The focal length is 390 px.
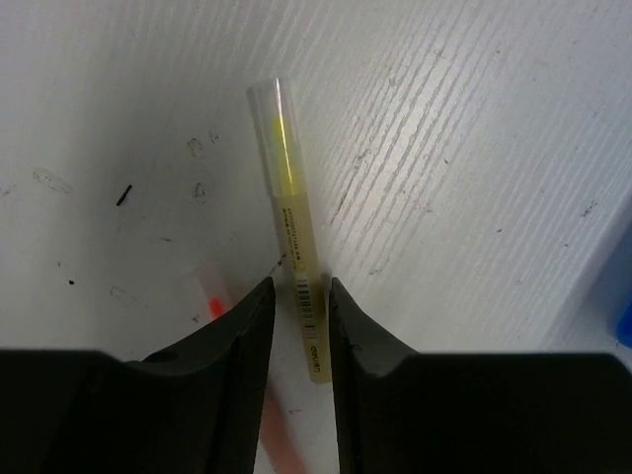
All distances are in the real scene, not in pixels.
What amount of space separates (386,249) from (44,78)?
5.20 inches

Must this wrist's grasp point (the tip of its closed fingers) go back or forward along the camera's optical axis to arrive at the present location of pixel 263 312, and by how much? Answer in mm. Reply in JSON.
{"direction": "back", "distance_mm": 31}

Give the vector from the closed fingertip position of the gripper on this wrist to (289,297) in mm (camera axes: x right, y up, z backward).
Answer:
(-4, -5, -2)

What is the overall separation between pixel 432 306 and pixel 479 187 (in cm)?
5.0

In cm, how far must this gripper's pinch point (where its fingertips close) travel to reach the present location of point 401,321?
4.4

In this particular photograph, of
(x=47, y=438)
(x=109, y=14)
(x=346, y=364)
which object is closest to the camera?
(x=47, y=438)

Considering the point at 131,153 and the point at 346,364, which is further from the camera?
the point at 131,153

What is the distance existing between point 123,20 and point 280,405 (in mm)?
154

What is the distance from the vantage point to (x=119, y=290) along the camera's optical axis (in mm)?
147

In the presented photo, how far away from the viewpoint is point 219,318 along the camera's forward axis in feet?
0.333

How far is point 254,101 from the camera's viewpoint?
13.2 centimetres

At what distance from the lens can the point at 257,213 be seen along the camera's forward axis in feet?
0.467

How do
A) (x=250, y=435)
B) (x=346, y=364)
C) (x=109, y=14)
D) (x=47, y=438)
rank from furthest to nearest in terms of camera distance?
(x=109, y=14) → (x=250, y=435) → (x=346, y=364) → (x=47, y=438)

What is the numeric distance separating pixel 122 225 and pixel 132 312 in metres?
0.035

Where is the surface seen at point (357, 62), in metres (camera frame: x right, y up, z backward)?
(0.014, 0.061, -0.131)

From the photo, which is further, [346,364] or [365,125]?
[365,125]

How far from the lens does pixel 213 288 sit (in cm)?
14.9

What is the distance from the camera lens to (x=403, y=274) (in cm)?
15.2

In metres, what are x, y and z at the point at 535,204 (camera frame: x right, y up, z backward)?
(0.084, 0.015, -0.148)

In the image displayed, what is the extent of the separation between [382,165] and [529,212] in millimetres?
61

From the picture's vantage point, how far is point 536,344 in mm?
164

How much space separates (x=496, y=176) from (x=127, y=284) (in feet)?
0.476

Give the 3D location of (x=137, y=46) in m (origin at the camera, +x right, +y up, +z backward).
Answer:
(-0.059, 0.065, -0.126)

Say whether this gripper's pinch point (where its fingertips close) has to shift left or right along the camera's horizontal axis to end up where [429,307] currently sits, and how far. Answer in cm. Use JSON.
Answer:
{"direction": "right", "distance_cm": 5.2}

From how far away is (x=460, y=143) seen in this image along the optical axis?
14.0 centimetres

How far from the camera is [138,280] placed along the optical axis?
0.146 m
